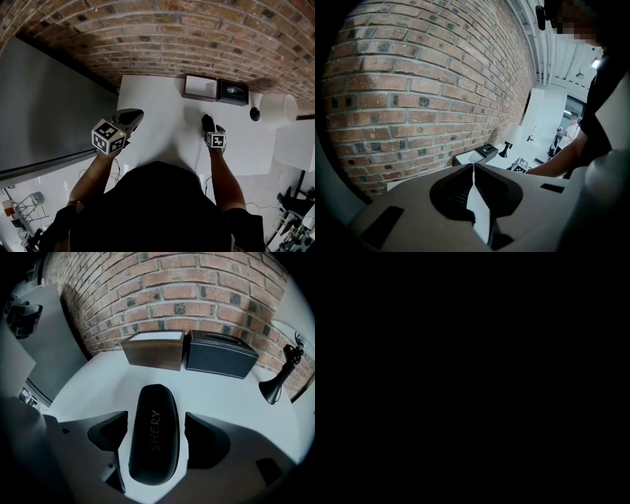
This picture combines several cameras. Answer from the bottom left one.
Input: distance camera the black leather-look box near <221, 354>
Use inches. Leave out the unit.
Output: 6
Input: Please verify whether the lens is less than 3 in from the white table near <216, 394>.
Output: No
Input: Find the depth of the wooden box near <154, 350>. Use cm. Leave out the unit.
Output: 21
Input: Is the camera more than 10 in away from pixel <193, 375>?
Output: No
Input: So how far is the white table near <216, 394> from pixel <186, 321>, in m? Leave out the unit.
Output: 0.26
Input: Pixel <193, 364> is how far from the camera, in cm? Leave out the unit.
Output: 20
